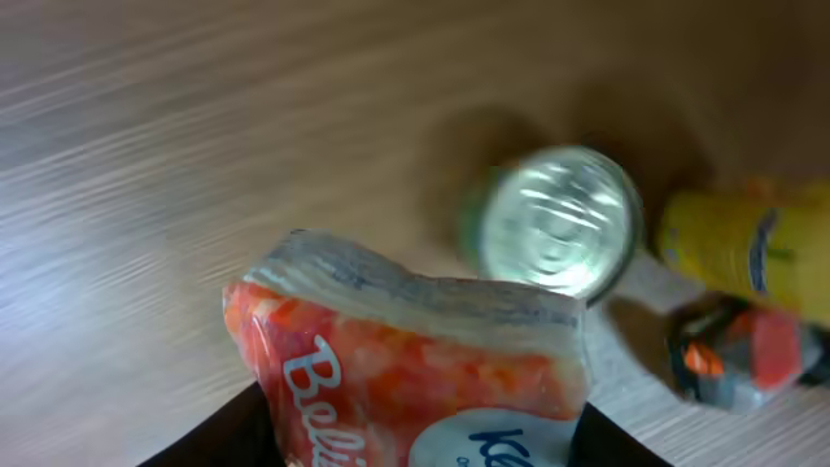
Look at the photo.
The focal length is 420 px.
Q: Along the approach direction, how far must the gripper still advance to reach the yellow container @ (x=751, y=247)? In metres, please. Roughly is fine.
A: 0.08m.
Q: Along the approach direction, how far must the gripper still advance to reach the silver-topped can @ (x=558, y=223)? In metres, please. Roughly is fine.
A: 0.10m.
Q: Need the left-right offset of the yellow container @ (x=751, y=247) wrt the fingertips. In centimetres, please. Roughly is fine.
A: Maybe 14cm right.
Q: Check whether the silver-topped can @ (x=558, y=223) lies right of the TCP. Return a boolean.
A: true
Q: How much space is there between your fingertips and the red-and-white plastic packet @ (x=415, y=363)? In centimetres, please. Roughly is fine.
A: 3cm in a straight line.
